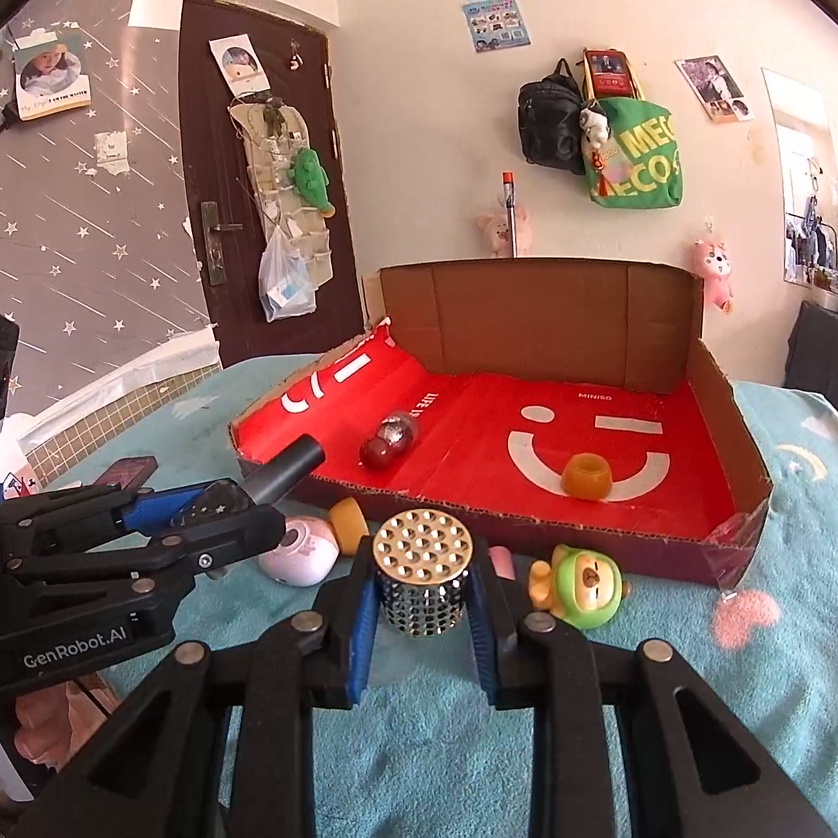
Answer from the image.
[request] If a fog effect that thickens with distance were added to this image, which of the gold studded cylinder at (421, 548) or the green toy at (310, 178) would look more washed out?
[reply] the green toy
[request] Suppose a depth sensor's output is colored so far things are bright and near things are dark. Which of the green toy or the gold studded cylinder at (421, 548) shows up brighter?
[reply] the green toy
